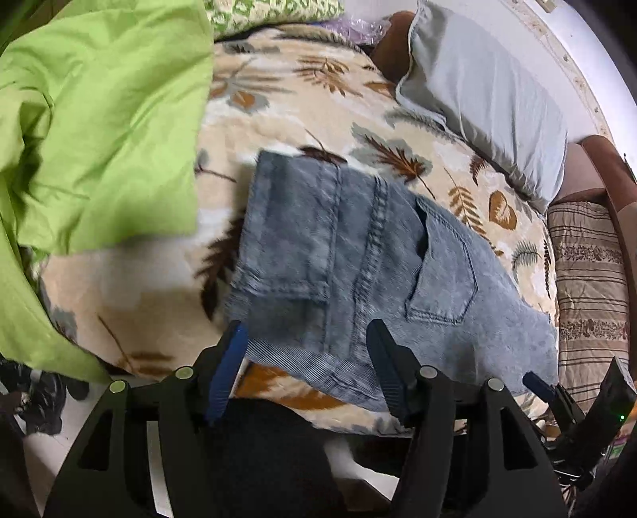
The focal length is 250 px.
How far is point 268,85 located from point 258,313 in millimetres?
332

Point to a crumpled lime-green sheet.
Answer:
(100,132)

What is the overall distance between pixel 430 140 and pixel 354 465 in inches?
32.30

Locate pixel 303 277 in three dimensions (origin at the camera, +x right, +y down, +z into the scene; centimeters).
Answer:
(-0.2, 1.2, 16.3)

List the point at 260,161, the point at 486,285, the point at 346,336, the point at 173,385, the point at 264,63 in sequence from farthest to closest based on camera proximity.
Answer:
the point at 264,63 > the point at 486,285 > the point at 260,161 > the point at 346,336 > the point at 173,385

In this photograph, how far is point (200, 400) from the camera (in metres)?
0.065

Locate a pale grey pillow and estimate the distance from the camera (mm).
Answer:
(486, 100), 357 mm

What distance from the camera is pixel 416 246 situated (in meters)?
0.190

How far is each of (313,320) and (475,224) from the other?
36.0cm

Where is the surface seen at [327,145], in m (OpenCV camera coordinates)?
(0.026, -0.142, 0.280)

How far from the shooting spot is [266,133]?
0.254 m

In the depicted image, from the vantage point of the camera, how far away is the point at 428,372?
72 mm

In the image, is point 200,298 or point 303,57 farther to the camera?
point 303,57

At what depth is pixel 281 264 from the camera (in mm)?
166

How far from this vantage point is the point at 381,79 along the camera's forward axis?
451mm

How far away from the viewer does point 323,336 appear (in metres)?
0.151

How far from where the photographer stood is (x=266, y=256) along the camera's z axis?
0.167 metres

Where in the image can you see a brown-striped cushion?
(589, 279)

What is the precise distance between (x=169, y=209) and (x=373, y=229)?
0.166 metres
